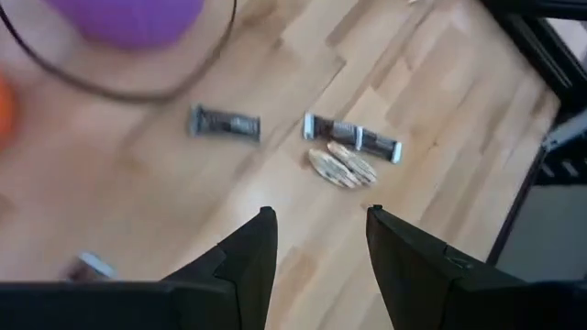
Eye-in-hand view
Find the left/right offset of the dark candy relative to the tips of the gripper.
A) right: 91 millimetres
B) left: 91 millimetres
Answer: B
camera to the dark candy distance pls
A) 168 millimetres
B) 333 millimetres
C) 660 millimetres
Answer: B
